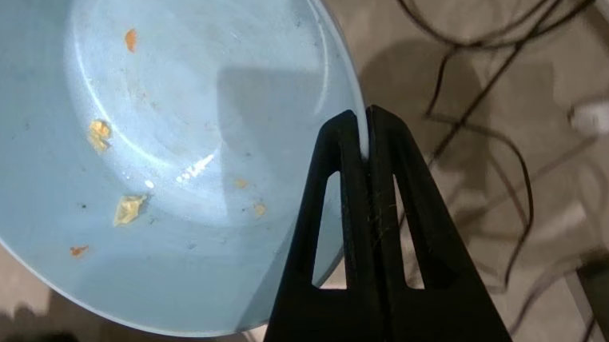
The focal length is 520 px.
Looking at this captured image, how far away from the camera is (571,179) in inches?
23.46

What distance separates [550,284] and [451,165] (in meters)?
0.18

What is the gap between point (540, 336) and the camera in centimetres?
61.3

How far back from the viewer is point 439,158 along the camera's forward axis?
23.76 inches

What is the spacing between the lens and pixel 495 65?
59.2cm

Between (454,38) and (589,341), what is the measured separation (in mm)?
396

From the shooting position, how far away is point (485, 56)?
592 millimetres

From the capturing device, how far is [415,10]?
0.59 metres

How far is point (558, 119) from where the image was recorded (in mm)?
591

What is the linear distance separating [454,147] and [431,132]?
0.107ft

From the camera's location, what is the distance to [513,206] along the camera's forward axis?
602 millimetres

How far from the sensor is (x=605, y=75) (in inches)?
23.03

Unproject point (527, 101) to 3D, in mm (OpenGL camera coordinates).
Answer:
(262, 82, -591)

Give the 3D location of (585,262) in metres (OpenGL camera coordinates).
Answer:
(0.334, -0.108, -0.604)

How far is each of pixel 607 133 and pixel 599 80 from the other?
7.2cm

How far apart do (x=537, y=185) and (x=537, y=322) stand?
0.16 meters

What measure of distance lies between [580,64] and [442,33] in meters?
0.17

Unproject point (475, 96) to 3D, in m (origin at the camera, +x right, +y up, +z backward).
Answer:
(0.202, 0.088, -0.595)
